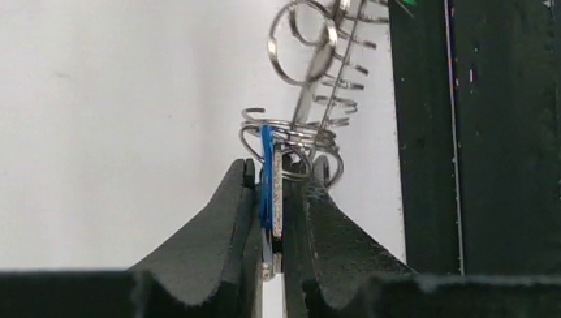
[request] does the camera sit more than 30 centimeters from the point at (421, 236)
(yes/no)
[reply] yes
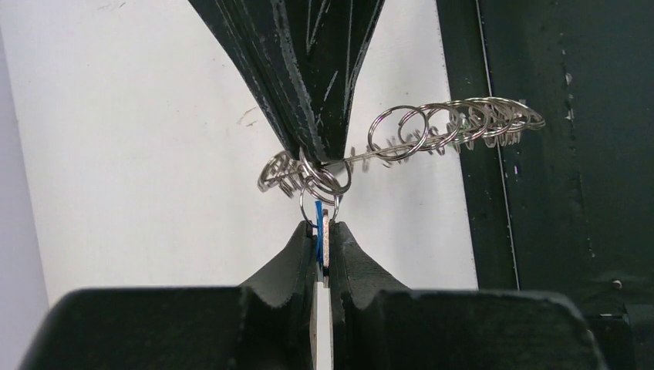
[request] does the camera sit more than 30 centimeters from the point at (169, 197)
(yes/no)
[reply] yes
